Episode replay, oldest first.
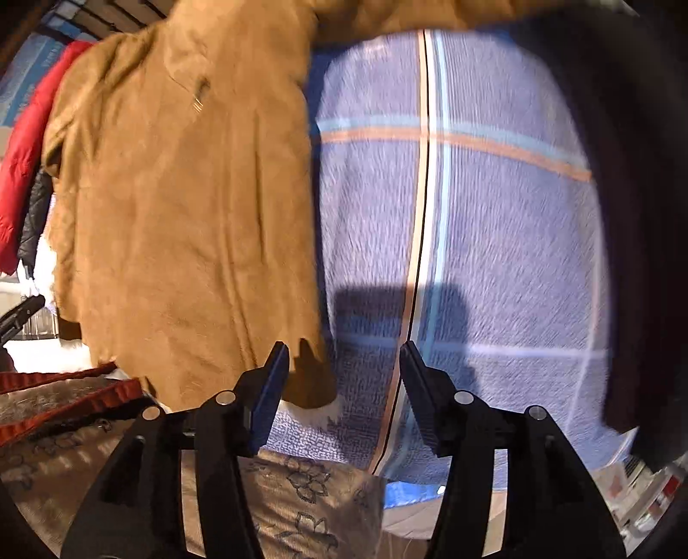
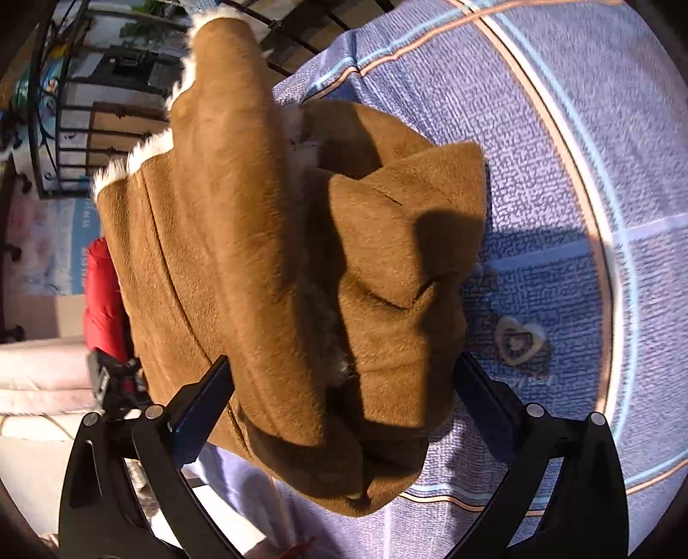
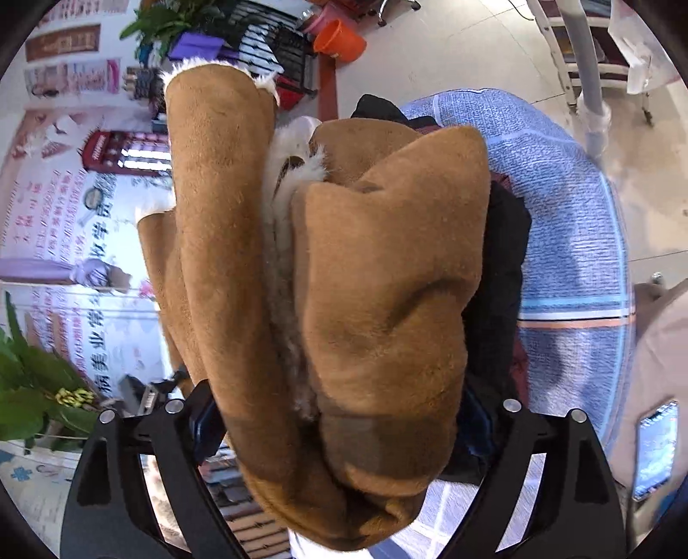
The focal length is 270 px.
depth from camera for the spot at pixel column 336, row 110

Roughly 156.6 cm

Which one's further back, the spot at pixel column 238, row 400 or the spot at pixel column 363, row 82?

The spot at pixel column 363, row 82

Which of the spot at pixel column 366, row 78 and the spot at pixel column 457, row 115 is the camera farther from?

The spot at pixel column 366, row 78

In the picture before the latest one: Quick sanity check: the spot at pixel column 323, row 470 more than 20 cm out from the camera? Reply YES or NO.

NO

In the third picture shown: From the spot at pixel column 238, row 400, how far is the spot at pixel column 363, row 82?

Roughly 187.3 cm

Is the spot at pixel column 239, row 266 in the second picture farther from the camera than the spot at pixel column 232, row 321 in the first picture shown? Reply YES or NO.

NO

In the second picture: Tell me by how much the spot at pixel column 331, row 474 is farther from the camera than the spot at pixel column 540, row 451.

Roughly 4.8 cm

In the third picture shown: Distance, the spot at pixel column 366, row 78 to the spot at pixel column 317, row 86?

Roughly 39.2 cm

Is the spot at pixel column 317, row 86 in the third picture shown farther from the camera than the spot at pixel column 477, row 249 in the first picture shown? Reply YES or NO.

YES

